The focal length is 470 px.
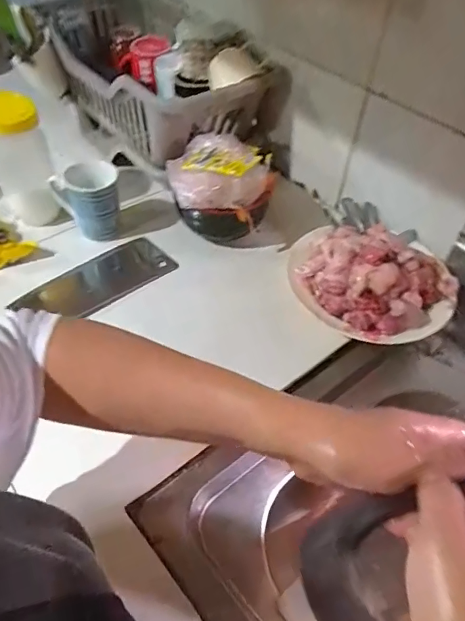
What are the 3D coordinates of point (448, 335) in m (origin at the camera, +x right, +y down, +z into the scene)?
(0.309, 0.038, 0.663)

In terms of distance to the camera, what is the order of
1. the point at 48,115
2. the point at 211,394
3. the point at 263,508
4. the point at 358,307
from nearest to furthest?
the point at 211,394, the point at 263,508, the point at 358,307, the point at 48,115

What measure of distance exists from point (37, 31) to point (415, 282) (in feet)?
2.448

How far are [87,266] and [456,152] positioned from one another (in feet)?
1.696

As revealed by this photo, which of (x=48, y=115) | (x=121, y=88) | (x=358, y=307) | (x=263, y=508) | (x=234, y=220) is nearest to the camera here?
(x=263, y=508)

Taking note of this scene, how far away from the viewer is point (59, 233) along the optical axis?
0.706 m

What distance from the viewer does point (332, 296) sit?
586 millimetres

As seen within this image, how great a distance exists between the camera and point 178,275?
66.2 cm

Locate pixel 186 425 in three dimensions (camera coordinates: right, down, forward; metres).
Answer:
(-0.029, 0.075, 0.294)

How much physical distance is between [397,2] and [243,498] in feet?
1.975

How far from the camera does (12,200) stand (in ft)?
2.306

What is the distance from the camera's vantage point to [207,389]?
287mm

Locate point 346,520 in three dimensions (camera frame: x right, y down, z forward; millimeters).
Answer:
(86, 158, 337)

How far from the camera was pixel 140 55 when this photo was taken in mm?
891

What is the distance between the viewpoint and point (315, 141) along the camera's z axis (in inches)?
31.32

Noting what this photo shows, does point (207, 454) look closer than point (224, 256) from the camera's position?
Yes

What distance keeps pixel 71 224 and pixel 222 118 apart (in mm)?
286

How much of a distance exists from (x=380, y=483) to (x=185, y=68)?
0.721 metres

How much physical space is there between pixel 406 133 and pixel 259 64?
9.86 inches

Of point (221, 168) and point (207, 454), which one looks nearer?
point (207, 454)

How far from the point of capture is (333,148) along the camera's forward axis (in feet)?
2.584

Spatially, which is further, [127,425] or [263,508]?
[263,508]

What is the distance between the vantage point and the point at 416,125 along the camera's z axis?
25.82 inches
